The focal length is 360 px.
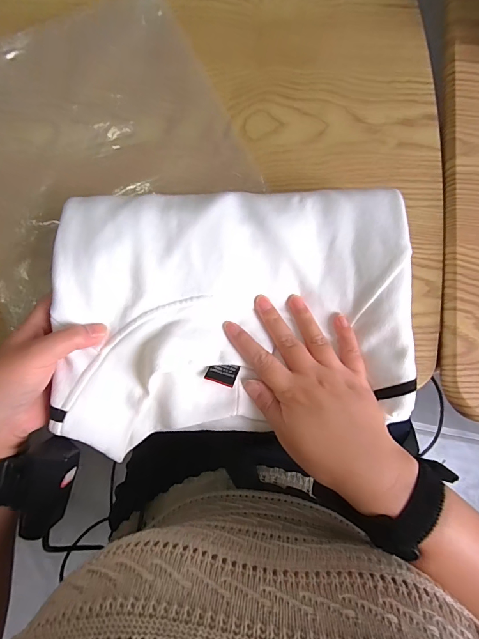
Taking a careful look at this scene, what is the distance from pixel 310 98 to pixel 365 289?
0.24m

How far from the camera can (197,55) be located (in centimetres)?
41.0

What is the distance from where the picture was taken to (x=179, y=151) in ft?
1.28

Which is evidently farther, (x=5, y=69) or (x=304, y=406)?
(x=5, y=69)

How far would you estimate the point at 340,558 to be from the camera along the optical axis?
21.2 centimetres

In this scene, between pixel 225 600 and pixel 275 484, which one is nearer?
pixel 225 600

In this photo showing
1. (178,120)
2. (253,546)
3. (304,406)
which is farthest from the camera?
(178,120)

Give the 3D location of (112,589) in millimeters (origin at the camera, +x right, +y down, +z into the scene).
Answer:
(-66, 141, 186)

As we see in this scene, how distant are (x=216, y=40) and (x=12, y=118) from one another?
0.817 feet

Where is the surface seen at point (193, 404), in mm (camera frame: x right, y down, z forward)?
(-37, 69, 289)

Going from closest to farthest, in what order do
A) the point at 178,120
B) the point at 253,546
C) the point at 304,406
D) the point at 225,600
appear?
the point at 225,600 < the point at 253,546 < the point at 304,406 < the point at 178,120

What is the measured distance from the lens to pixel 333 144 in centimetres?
38.7

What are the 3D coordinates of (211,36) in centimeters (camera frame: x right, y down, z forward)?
(-3.3, -33.0, 41.6)

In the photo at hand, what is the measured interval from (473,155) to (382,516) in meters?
0.36

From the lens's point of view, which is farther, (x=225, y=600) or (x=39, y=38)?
(x=39, y=38)

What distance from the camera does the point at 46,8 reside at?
427 mm

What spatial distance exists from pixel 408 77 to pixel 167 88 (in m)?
0.28

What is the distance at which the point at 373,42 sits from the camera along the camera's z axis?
418mm

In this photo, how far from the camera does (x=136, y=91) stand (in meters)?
0.40

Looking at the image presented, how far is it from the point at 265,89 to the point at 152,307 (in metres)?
0.29

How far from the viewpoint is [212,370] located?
295 millimetres

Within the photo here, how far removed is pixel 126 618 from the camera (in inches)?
6.78

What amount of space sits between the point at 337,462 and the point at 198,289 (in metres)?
0.17
